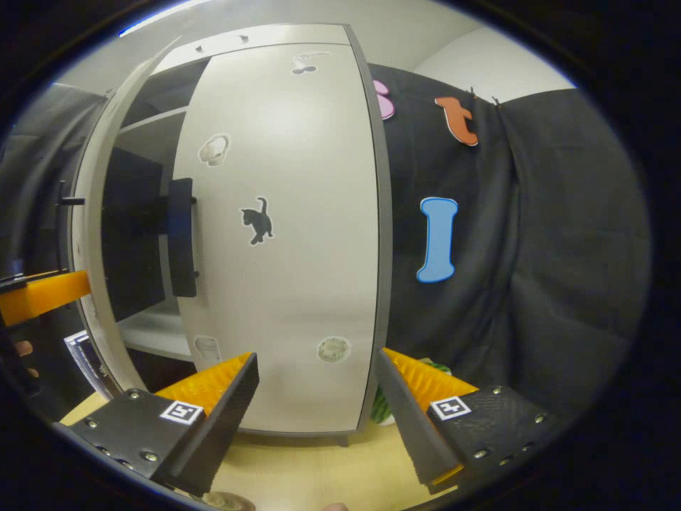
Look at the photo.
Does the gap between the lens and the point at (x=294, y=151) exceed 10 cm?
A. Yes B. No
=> A. Yes
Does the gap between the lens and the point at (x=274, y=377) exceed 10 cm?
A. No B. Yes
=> B. Yes
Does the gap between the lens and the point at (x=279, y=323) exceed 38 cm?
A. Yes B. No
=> B. No
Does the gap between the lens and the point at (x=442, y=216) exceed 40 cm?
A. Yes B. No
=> A. Yes
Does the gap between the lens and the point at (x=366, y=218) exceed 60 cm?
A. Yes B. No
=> B. No
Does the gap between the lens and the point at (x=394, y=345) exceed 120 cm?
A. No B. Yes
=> A. No
